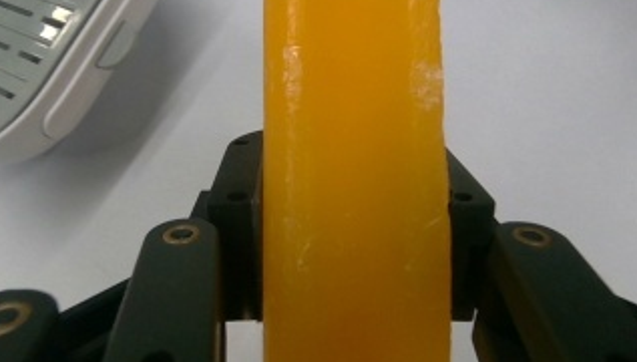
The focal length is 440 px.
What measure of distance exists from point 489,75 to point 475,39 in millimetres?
20

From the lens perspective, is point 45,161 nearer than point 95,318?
No

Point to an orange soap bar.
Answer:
(352, 169)

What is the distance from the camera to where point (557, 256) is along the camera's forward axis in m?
0.07

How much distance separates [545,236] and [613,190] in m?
0.16

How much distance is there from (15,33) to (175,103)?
2.68 inches

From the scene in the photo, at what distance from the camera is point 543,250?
75mm

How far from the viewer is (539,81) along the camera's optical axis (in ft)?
0.69

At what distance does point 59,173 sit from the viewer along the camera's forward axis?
0.19 meters

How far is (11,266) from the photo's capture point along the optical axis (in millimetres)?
183

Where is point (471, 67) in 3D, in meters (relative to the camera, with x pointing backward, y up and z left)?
(-0.211, 0.054, -0.073)

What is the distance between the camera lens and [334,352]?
7.1 cm

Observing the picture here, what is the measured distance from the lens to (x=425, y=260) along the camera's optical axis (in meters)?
0.07

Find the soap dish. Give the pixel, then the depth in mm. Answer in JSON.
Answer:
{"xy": [19, 37], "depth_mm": 169}

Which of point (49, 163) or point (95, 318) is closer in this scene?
point (95, 318)

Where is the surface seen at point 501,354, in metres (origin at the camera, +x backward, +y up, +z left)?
(-0.075, -0.030, -0.031)

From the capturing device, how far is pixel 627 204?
0.20 meters

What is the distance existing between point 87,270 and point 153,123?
71mm
